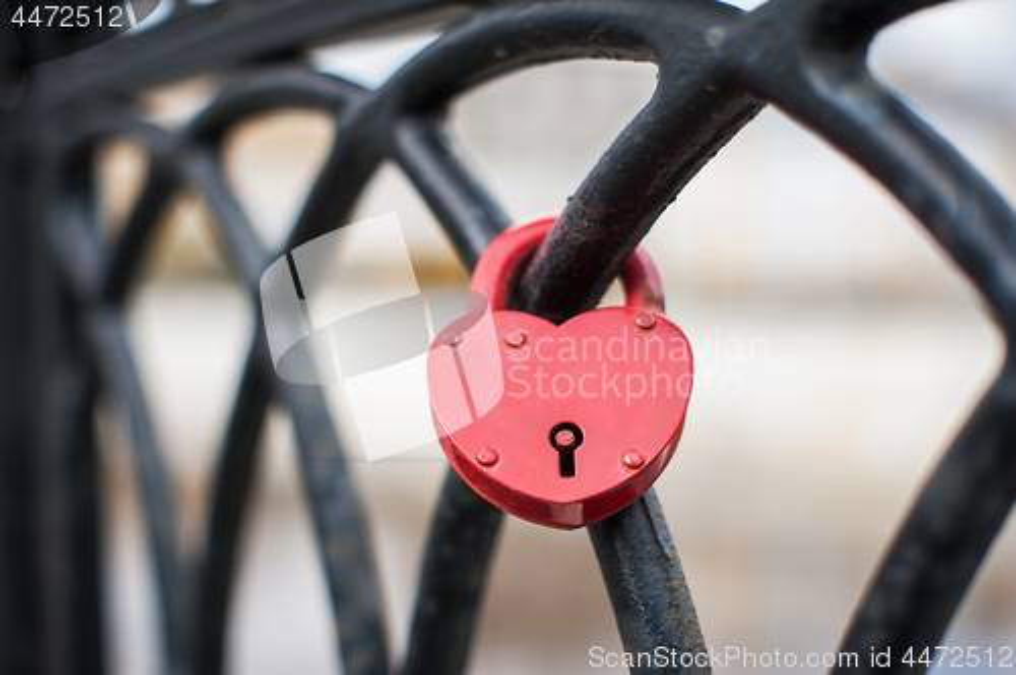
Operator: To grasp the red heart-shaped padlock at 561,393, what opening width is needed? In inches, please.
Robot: 2.3 in
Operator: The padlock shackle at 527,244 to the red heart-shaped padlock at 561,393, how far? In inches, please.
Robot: 1.7 in
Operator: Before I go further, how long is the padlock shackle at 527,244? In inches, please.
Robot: 1.7 in
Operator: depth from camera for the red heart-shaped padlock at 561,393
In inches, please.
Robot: 8.7 in
